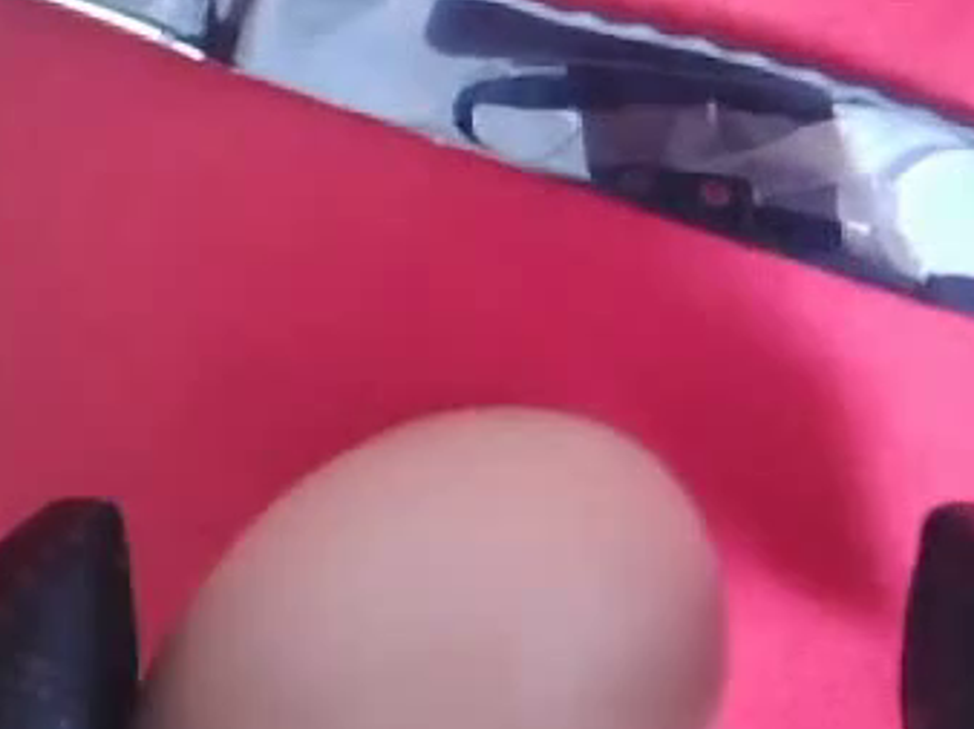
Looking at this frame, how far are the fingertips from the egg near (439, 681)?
2.0 cm
